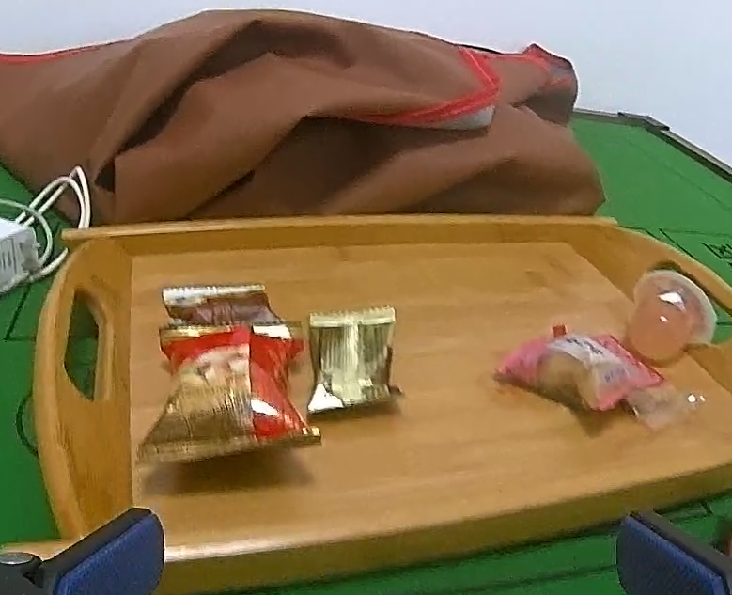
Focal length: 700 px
The distance from the camera to the tipped jelly cup @ <673, 317> is 0.354 meters.
Behind the red-gold packet @ <231, 401>, at a greater camera distance, sits the pink packet @ <579, 368>, by 0.062 meters.
Measured from the camera, the crumpled brown bag @ <306, 129> is 0.426 meters away.
Of the pair the bamboo tray @ <447, 467> and the brown packet @ <217, 305>, the one farther out is the brown packet.
The camera is separated from the gold packet @ <353, 359> by 0.313 meters.
Seen from the camera, pixel <147, 457> lies at a depth of 0.237 meters.
